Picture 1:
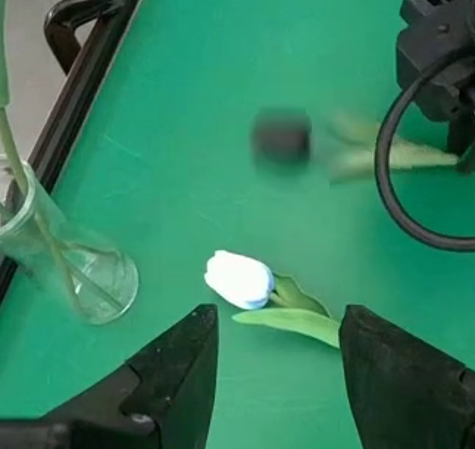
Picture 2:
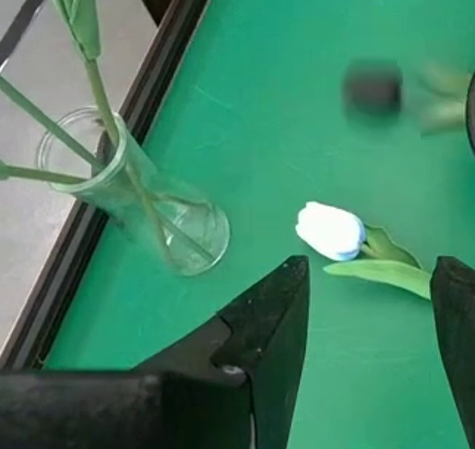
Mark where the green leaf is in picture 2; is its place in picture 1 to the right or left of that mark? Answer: left
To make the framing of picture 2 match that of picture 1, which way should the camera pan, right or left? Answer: right
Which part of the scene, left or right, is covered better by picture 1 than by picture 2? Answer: right
